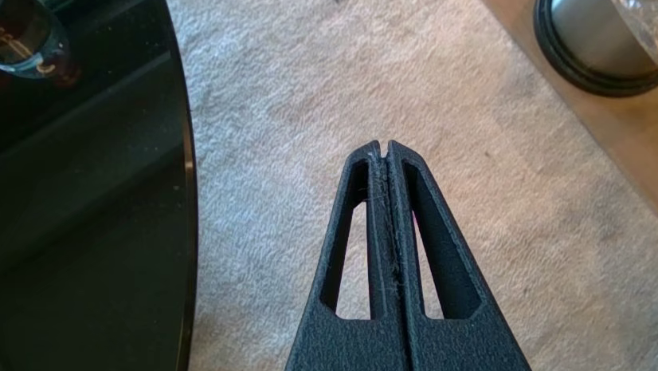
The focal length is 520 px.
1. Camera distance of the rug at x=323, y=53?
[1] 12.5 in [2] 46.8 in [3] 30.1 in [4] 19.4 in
[3] 30.1 in
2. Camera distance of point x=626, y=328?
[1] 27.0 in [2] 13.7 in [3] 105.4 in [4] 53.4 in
[1] 27.0 in
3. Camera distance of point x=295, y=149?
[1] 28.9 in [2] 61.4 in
[1] 28.9 in
